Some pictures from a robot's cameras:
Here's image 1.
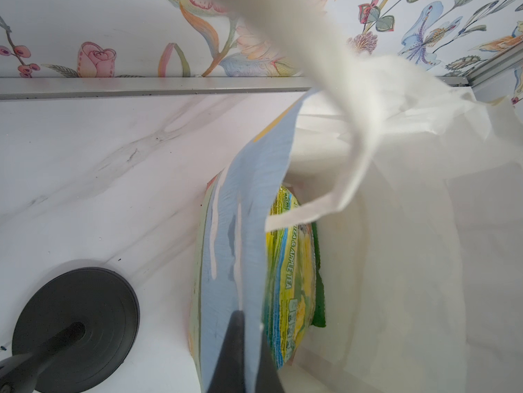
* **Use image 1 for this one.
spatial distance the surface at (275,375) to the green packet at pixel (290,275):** 12.3 centimetres
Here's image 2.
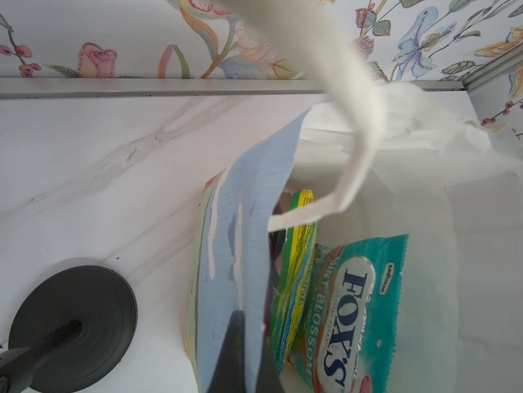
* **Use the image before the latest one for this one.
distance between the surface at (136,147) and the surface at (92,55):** 12.8 centimetres
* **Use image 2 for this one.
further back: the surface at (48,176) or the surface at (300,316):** the surface at (48,176)
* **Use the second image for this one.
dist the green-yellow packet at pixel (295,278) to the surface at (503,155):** 14.7 centimetres
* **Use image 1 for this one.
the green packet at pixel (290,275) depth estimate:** 18.6 centimetres
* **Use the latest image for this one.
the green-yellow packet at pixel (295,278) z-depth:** 18.8 centimetres
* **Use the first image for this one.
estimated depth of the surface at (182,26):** 30.2 centimetres
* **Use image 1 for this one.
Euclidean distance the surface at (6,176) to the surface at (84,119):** 10.3 centimetres
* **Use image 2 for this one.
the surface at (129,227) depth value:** 28.3 centimetres
